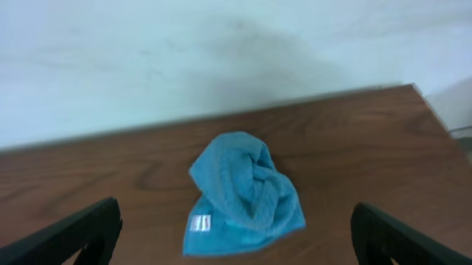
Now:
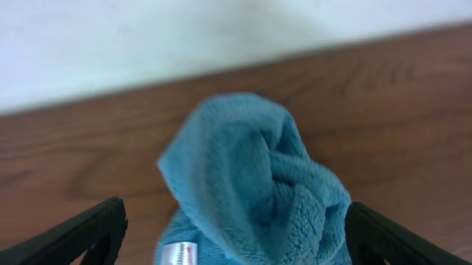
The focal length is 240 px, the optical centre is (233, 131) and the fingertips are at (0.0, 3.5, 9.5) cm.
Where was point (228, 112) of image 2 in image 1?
[230, 143]
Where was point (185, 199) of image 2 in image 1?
[206, 189]
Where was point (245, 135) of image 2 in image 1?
[239, 155]
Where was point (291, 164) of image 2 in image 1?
[263, 171]
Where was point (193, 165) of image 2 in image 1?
[211, 170]
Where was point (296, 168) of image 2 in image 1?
[266, 173]
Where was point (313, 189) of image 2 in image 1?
[274, 184]
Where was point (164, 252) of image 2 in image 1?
[192, 220]
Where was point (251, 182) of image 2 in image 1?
[241, 180]
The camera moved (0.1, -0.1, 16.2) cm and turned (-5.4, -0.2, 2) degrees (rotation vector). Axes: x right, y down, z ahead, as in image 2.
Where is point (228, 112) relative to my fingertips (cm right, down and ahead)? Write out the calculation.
Same point in image 1: (230, 143)
Lens distortion: small
With the camera's turn undone = (230, 143) rotated by (5.4, 0.2, -2) degrees = (231, 120)
Disparity in y = 120 - 112 = 8 px, too small to triangulate
Estimated depth ≈ 18.2 cm
Right of the camera = (x - centre x) × depth / focal length = (228 - 233) × 18.2 / 240 = -0.4 cm
Down from the camera = (y - centre y) × depth / focal length = (112 - 131) × 18.2 / 240 = -1.4 cm
Offset = (right, down, depth) - fingertips = (-0.4, -1.4, 18.2) - (0.0, 3.5, 9.5) = (-0.4, -4.9, 8.7) cm
Is that point where the fingertips would close? no
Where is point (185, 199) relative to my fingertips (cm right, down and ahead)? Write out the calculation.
Same point in image 1: (206, 189)
Lens distortion: small
With the camera's turn undone = (206, 189) rotated by (5.4, 0.2, -2) degrees = (209, 166)
Disparity in y = 166 - 199 = -33 px
Pixels from centre = 166 - 131 = 35 px
Depth = (focal length × move down - pixels from centre × move ahead) / disparity = (240 × (-0.1) - 35 × 16.2) / (-33) = (-24 - 567) / (-33) = -591 / (-33) = 17.9 cm
Right of the camera = (x - centre x) × depth / focal length = (185 - 233) × 17.9 / 240 = -3.6 cm
Down from the camera = (y - centre y) × depth / focal length = (199 - 131) × 17.9 / 240 = 5.1 cm
Offset = (right, down, depth) - fingertips = (-3.6, 5.1, 17.9) - (0.0, 3.5, 9.5) = (-3.6, 1.6, 8.4) cm
Is that point where the fingertips would close? no
